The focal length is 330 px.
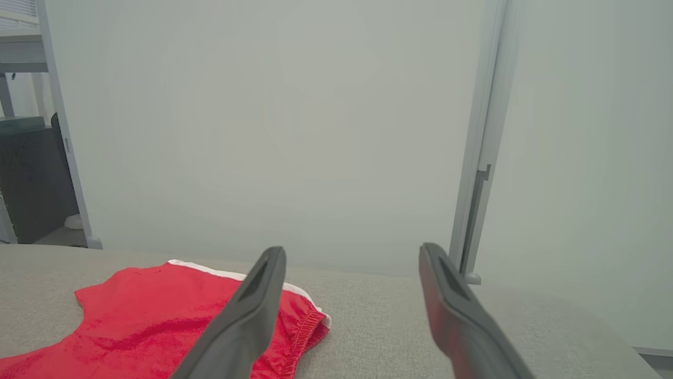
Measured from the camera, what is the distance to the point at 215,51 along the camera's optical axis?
76.4 cm

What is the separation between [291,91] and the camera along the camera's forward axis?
0.759 m

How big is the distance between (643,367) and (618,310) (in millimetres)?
540

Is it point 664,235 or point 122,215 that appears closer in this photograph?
point 664,235

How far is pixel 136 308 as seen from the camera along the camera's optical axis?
0.369m

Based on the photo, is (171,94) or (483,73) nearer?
(483,73)

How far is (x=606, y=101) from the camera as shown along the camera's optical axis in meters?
0.658

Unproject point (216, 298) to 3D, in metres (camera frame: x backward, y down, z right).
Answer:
(-0.404, 0.134, -0.148)

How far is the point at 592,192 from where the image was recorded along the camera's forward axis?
2.298 feet

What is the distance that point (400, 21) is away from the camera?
0.691 m

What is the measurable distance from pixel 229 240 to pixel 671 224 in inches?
40.83

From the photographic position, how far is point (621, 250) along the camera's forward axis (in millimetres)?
716

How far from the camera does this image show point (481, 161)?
0.727 m

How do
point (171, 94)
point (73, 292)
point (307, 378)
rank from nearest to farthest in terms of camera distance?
1. point (307, 378)
2. point (73, 292)
3. point (171, 94)

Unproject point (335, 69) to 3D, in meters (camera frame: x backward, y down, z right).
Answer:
(-0.733, -0.250, -0.001)

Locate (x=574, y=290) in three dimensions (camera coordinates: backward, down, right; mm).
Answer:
(-755, 240, 572)

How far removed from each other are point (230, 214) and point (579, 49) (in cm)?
83.6

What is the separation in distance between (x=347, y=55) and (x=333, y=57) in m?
0.031

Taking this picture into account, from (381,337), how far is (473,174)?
501 millimetres

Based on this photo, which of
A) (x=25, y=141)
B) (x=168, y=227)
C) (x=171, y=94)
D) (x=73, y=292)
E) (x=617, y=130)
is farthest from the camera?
(x=25, y=141)

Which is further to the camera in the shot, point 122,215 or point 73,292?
point 122,215

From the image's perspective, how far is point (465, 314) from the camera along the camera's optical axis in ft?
0.246

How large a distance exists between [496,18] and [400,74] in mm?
206
